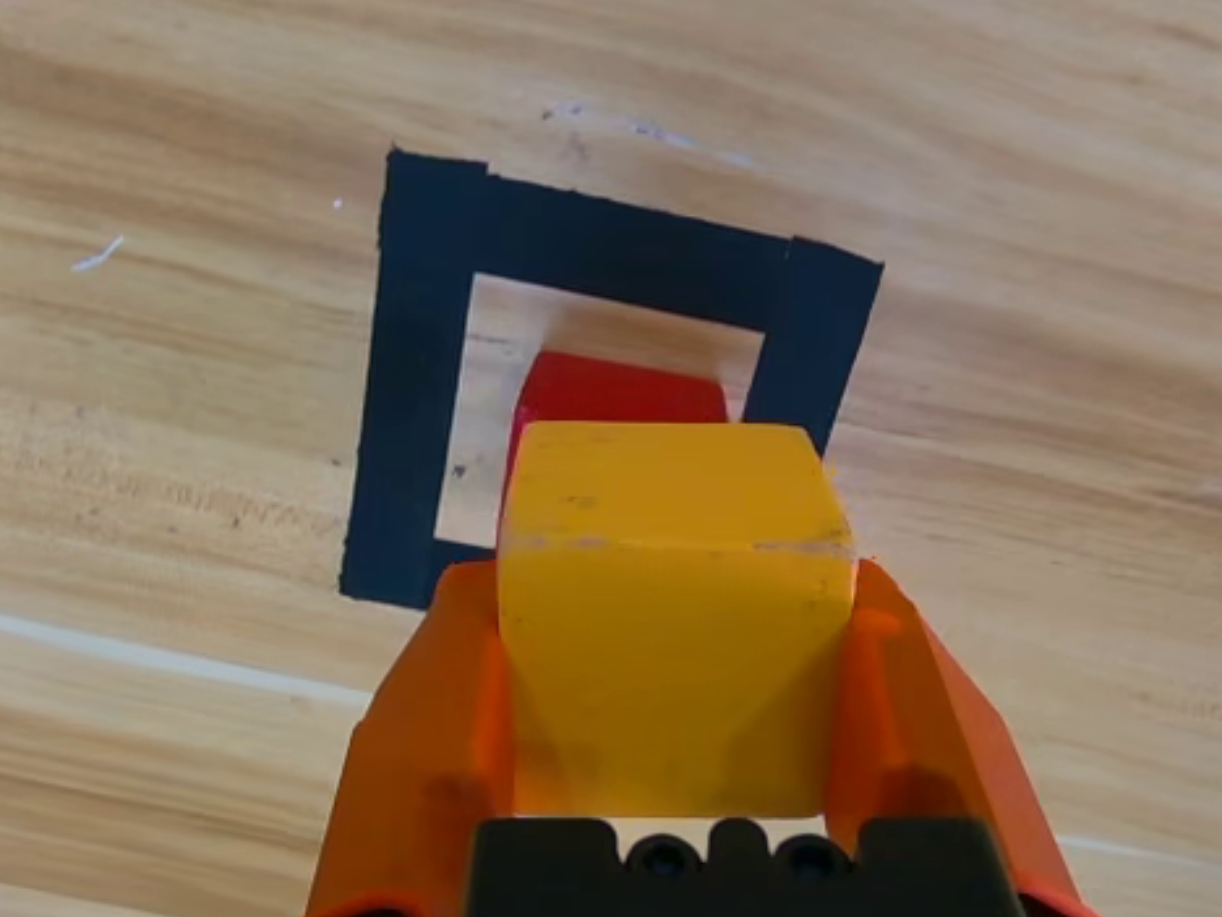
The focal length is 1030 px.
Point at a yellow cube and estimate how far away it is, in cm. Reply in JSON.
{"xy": [677, 557], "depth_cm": 12.0}
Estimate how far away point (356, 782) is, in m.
0.103
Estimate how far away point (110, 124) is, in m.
0.204
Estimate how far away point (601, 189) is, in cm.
20.5
